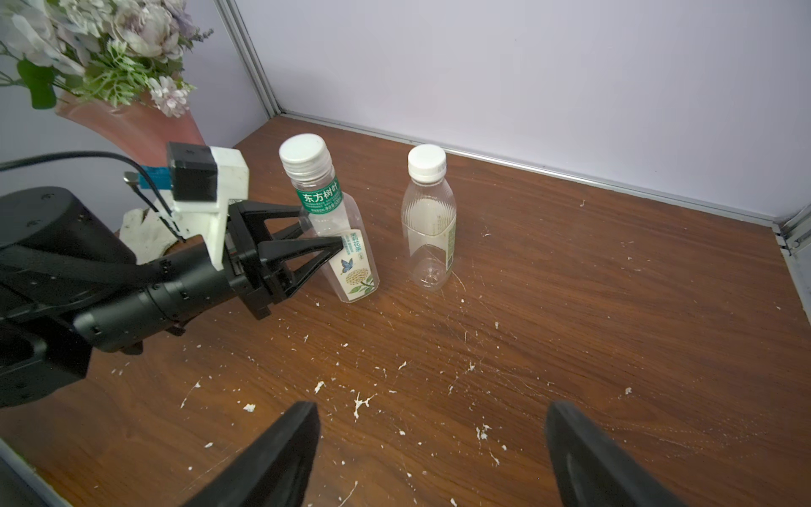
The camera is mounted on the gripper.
Measured from the fingertips, the plain bottle at (429,203) is 24.8 centimeters away.
Aiming the tool tip at the white cap at (426,155) without moving forward requires 0.5 centimeters right and 4.1 centimeters up.
Along where the gripper points, the separation between its tips and the white cap at (426,155) is 25.3 centimeters.
